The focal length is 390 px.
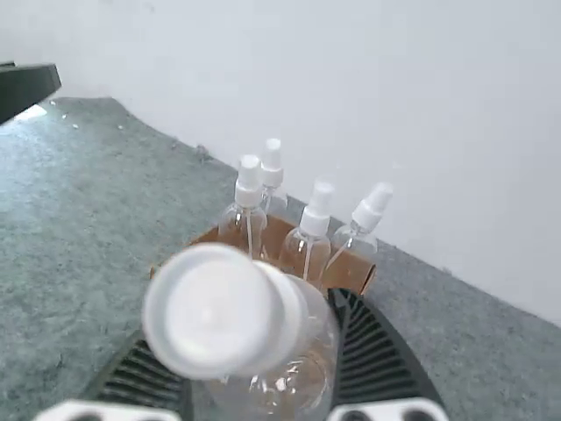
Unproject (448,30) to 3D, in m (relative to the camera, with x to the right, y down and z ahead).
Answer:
(0.173, -0.196, 0.429)

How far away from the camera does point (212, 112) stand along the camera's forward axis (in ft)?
2.081

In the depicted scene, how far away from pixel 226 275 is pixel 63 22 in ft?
2.858

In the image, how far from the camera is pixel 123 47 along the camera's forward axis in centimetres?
68.6

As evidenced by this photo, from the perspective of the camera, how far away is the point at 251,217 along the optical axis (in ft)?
1.132

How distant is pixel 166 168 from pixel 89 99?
0.262 m

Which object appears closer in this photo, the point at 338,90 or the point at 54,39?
the point at 338,90

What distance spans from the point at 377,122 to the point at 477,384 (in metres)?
0.313

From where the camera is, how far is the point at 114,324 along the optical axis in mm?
340

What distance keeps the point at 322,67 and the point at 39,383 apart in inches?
17.61

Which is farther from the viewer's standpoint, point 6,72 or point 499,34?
point 499,34

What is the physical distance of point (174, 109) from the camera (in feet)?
2.210

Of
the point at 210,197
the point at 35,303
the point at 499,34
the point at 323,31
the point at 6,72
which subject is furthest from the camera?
the point at 210,197

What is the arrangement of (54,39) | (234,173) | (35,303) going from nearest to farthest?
(35,303), (234,173), (54,39)

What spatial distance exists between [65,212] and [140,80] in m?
0.330

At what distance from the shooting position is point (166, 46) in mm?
635

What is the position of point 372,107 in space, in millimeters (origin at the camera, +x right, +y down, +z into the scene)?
(106, -132, 502)

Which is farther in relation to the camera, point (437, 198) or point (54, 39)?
point (54, 39)

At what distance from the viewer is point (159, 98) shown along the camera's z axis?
0.684 m

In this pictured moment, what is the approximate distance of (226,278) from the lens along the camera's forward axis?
0.068 metres

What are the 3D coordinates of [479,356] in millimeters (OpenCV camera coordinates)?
(195, 148, 405)

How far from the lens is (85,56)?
0.744m

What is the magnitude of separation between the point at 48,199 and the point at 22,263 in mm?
118
